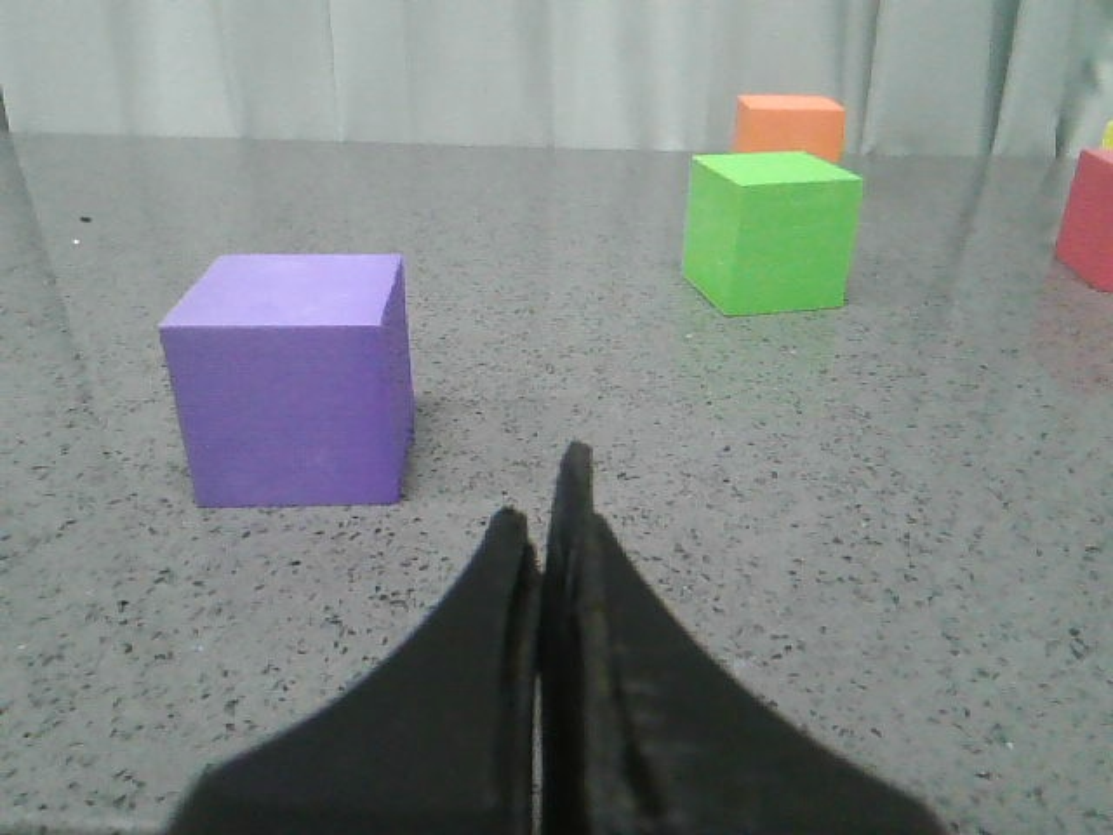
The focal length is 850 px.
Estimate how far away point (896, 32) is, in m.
0.676
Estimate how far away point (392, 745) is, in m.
0.063
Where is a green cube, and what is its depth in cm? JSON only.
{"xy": [771, 230], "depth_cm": 38.4}
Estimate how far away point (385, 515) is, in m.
0.254
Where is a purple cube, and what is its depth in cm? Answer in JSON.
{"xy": [287, 347], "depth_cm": 23.5}
